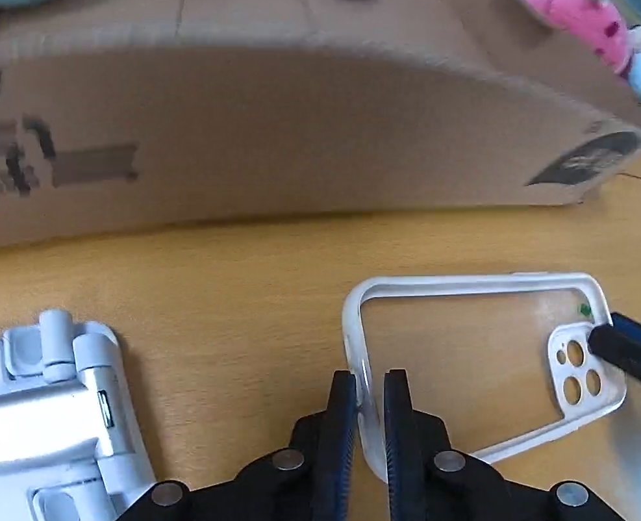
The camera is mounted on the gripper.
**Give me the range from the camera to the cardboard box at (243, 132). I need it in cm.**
10.3

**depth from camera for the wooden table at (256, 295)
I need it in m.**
0.143

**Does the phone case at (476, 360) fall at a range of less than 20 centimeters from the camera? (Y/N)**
Y

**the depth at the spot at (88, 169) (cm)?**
9.7

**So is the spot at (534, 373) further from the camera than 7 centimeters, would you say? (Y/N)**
Y

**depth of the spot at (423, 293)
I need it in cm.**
16.2

